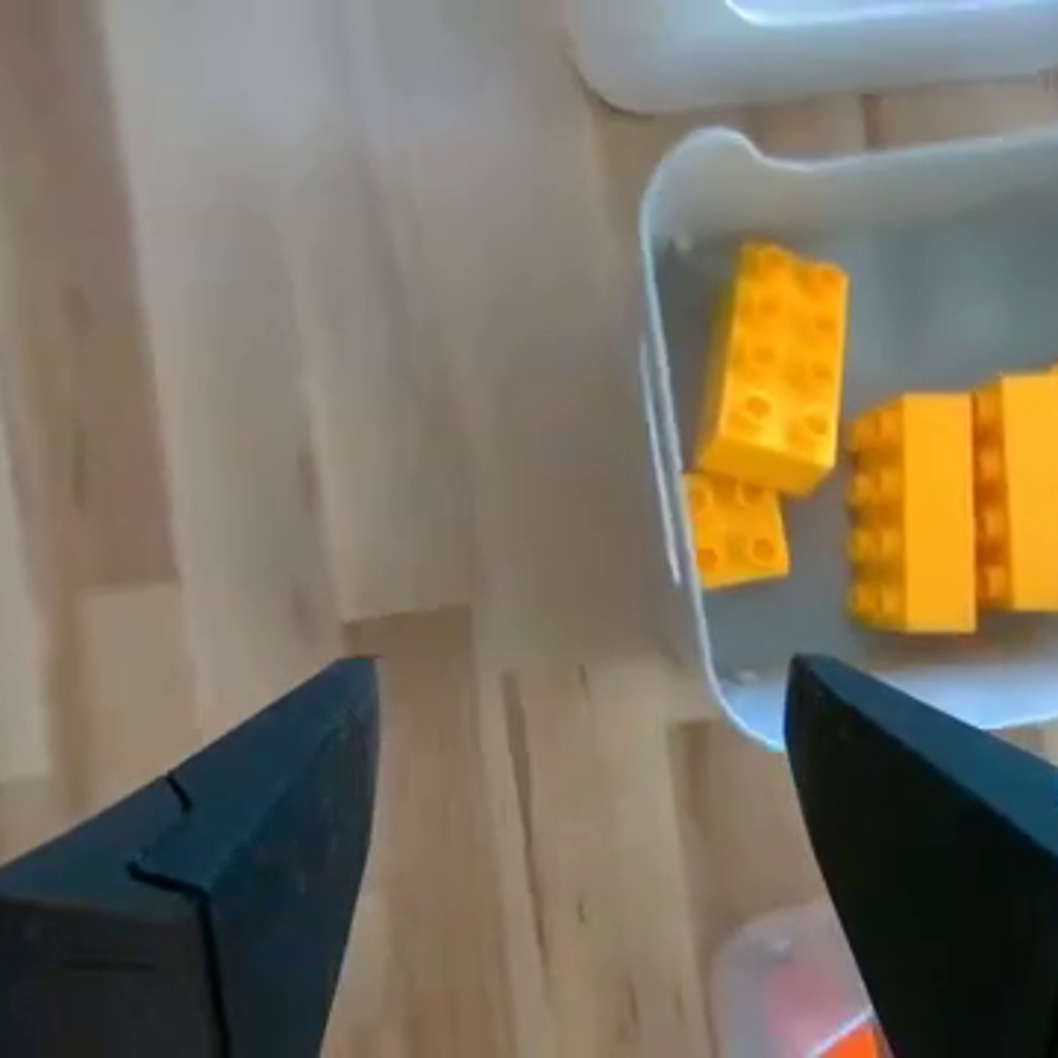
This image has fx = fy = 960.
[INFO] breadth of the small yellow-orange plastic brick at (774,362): 3 cm.
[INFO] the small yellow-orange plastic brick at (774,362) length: 7 cm.
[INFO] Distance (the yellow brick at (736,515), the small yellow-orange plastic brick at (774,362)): 4 cm.
